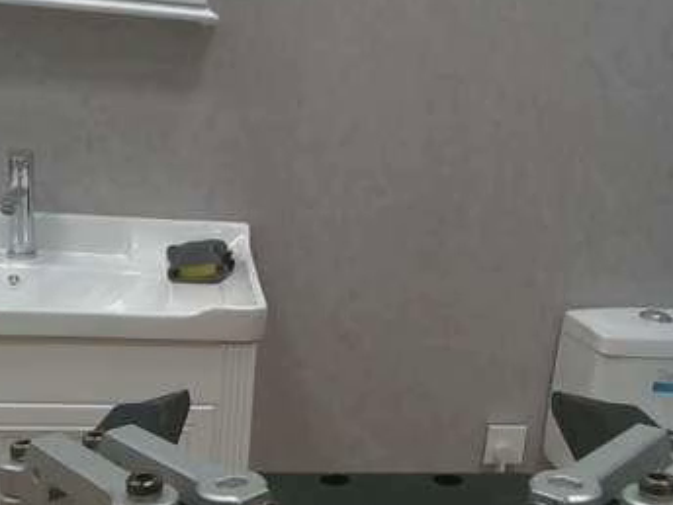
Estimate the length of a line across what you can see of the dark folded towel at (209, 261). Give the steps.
True span ≈ 10.4 cm
Edges: (167, 261), (233, 261)
Span in the image = 233 - 167 = 66 px
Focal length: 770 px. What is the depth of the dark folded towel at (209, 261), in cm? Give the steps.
Depth = focal length × true span / span in the image = 770 × 10.4 / 66 = 121.3 cm
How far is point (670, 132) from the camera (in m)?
1.426
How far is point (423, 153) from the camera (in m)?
1.367
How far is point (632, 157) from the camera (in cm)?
142.5
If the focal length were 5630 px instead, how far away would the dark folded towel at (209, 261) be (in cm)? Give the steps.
Depth = focal length × true span / span in the image = 5630 × 10.4 / 66 = 887.2 cm
